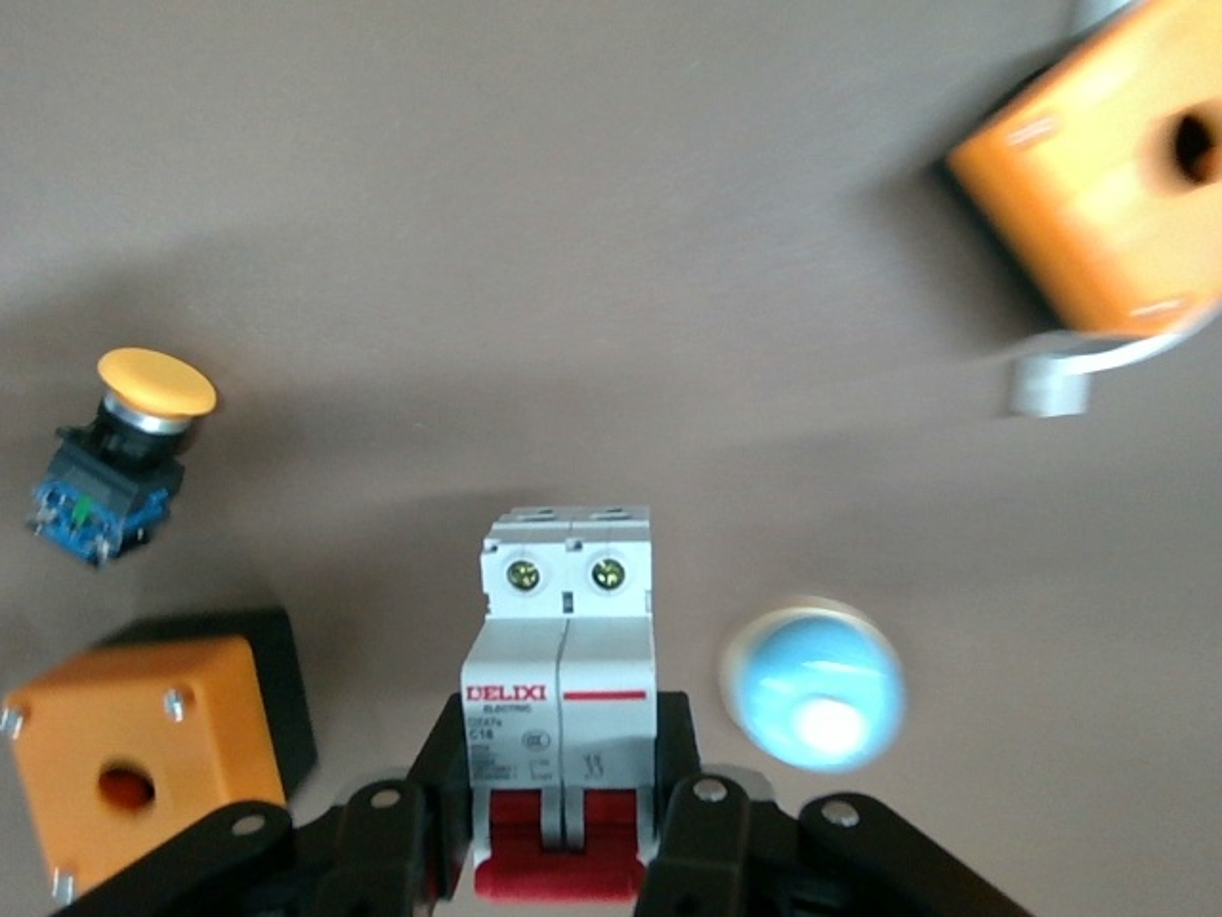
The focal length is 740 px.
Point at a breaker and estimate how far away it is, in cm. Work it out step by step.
Position in the image: (558, 673)
Endpoints: (464, 703), (655, 703)
Size in the image = 655 - 464 = 191 px
True size ≈ 3.5 cm
Distance from the camera = focal length * true size / size in the image = 740 * 3.5 / 191 = 13.6 cm
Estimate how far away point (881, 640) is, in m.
0.299
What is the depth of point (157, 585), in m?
0.309
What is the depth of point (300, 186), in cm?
27.4
